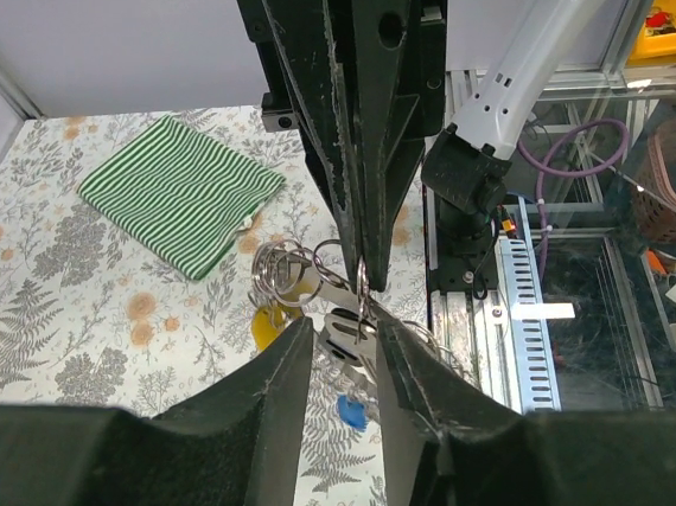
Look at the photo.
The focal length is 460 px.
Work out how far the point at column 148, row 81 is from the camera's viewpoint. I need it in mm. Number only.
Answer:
830
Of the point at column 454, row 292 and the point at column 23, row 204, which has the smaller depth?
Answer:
point at column 454, row 292
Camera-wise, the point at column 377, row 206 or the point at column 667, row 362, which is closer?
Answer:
point at column 377, row 206
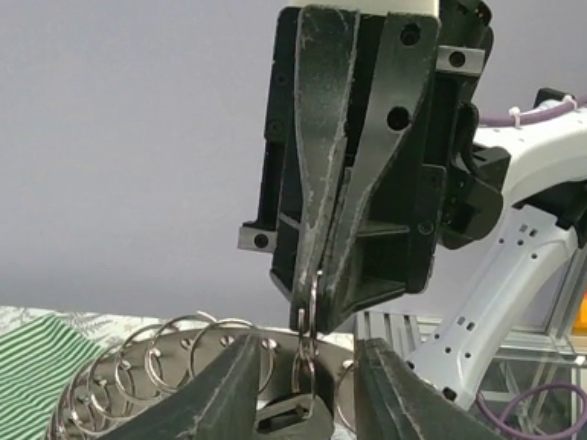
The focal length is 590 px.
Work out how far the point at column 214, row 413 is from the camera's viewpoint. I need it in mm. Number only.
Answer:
90
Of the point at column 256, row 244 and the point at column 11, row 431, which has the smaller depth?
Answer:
point at column 256, row 244
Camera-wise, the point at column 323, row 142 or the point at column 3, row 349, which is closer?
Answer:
point at column 323, row 142
